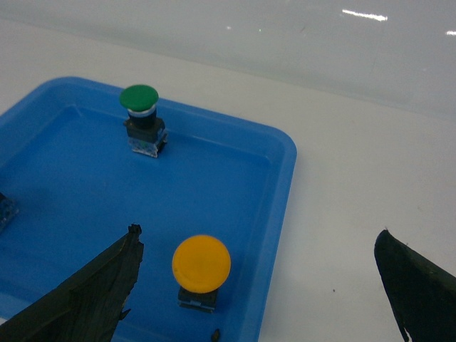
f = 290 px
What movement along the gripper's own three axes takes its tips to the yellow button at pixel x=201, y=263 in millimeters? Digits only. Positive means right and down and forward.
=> (-30, +68, +55)
